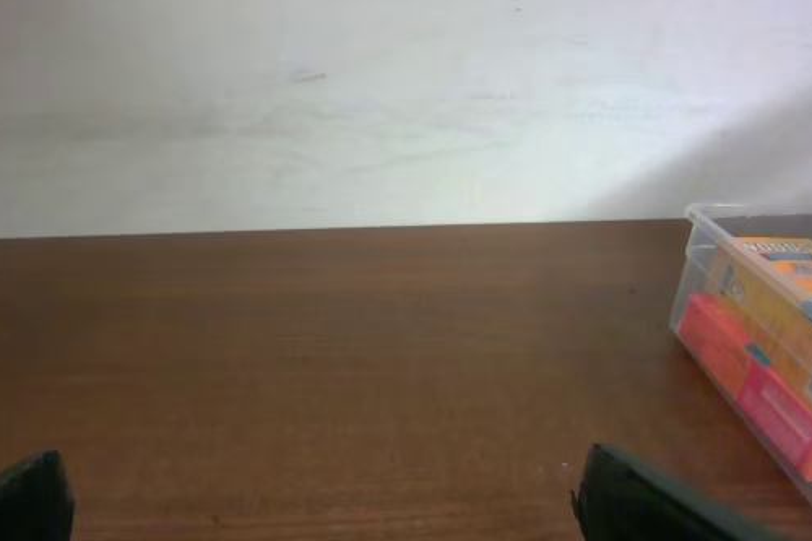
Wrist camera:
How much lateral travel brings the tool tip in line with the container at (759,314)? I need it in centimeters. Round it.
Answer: Close to 27 cm to the right.
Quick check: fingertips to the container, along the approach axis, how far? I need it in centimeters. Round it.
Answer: Estimated 21 cm.
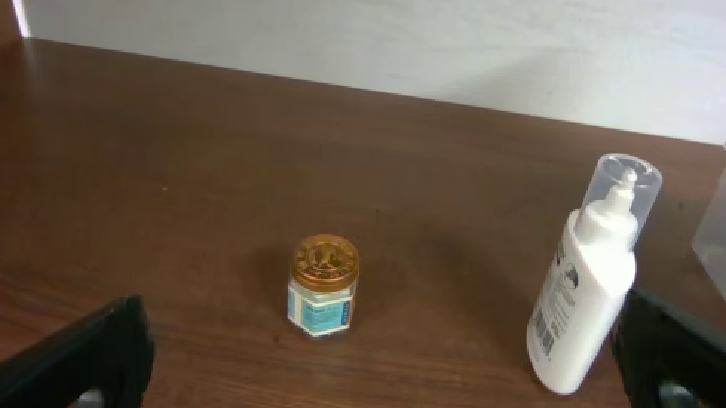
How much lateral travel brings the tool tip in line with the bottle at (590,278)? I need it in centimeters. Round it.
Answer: Close to 10 cm to the right.
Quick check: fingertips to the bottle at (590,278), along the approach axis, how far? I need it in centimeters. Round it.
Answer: Estimated 11 cm.
